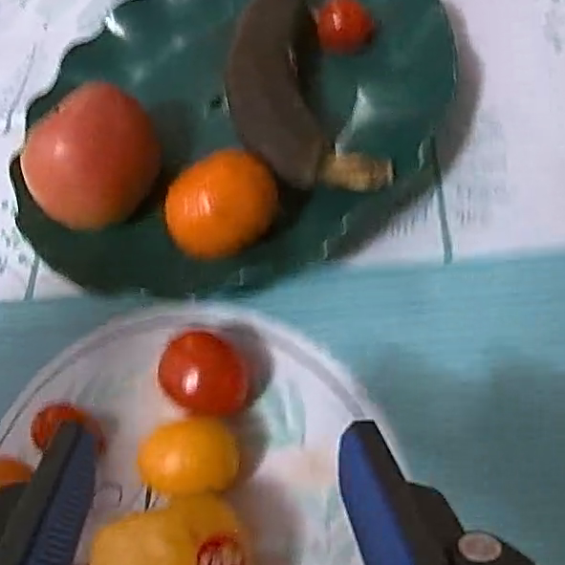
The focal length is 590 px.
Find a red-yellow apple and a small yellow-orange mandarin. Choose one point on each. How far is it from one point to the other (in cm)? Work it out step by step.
Red-yellow apple: at (92, 155), depth ≈ 24.9 cm
Small yellow-orange mandarin: at (187, 455), depth ≈ 19.4 cm
Difference in the image plane ≈ 12.3 cm
Depth difference = 24.9 - 19.4 = 5.5 cm
Straight-line distance = sqrt(difference in the image plane^2 + depth difference^2) = sqrt(12.3^2 + 5.5^2) = 13.5 cm
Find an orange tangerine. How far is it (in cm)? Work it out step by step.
Pixel: (219, 202)
Opposite edges: (168, 235), (275, 175)
Size in pixels = sqrt((275 - 168)^2 + (235 - 175)^2) = 123 px
True size ≈ 4.9 cm
Distance = focal length * true size / size in pixels = 590 * 4.9 / 123 = 23.5 cm
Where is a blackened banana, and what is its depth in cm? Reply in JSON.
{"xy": [271, 93], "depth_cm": 24.2}
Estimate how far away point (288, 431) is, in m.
0.211
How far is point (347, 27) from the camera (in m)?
0.264
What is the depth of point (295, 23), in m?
0.269
